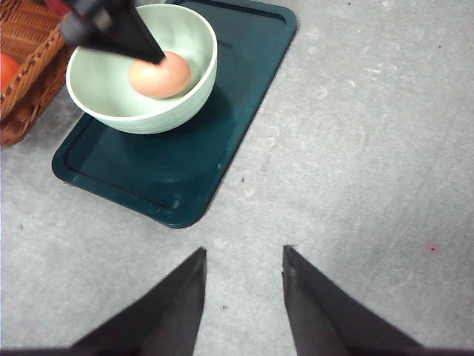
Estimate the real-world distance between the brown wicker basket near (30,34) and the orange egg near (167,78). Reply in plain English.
The orange egg near (167,78) lies at a distance from the brown wicker basket near (30,34) of about 232 mm.
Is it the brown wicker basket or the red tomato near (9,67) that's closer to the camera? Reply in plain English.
Of the brown wicker basket and the red tomato near (9,67), the shallower in depth is the red tomato.
